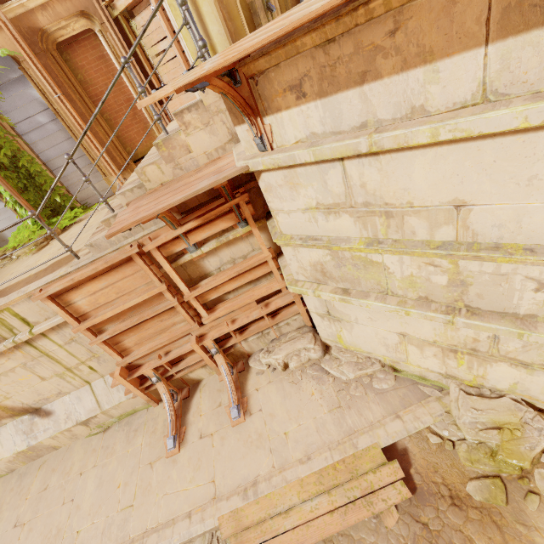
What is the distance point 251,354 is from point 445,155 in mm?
5388

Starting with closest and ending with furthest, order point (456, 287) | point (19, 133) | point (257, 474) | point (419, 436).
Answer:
point (456, 287), point (419, 436), point (257, 474), point (19, 133)

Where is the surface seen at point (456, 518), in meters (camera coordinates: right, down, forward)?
(2.33, 3.12, 3.44)

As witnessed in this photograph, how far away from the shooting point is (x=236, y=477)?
15.1 ft

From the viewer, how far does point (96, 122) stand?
26.9ft

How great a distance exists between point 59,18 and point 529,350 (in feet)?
38.5

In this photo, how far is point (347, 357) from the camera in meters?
5.29

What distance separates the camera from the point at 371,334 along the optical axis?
462cm

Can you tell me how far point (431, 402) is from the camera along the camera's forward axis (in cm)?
433

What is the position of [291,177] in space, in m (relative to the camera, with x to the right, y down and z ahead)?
(0.25, -1.17, 3.35)

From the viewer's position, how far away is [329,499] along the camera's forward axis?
3955mm

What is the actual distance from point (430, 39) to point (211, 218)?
3634 mm

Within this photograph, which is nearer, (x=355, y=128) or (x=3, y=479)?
(x=355, y=128)

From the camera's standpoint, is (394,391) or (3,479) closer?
(394,391)

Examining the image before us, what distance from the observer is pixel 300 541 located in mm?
3777

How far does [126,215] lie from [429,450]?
18.3 ft

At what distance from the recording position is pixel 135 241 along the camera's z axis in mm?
4605

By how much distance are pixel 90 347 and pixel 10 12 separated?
8.28m

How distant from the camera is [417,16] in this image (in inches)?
72.7

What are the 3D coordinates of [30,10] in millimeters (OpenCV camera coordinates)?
(-5953, -6434, 6695)

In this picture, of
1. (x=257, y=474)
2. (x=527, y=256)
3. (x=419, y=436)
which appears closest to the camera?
(x=527, y=256)

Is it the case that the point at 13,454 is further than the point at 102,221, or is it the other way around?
the point at 13,454

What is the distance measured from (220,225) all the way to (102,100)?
2368 mm
